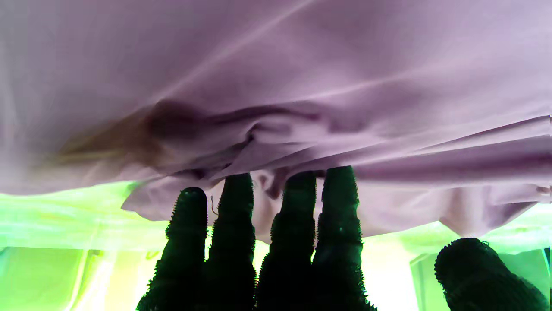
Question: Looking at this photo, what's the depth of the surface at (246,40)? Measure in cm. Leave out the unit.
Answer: 7.7

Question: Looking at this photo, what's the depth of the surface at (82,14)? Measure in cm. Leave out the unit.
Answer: 7.0

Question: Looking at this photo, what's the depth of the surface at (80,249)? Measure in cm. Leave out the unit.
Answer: 35.5

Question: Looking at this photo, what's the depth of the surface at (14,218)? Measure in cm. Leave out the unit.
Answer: 21.1

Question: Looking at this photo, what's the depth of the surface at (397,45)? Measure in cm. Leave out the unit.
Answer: 7.6

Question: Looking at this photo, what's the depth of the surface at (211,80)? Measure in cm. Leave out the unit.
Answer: 9.0

